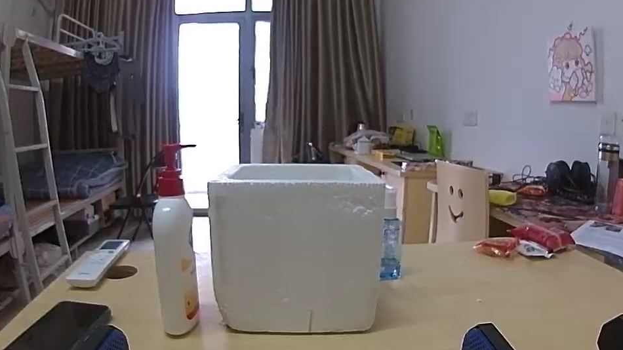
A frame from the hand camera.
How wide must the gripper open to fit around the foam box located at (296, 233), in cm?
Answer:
Roughly 16.8 cm.
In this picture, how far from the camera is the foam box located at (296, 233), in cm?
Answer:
Roughly 39.0 cm.
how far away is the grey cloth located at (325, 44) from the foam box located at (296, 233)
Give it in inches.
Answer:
Roughly 142.2 in.
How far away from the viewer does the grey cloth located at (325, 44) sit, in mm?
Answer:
Roughly 3618 mm.
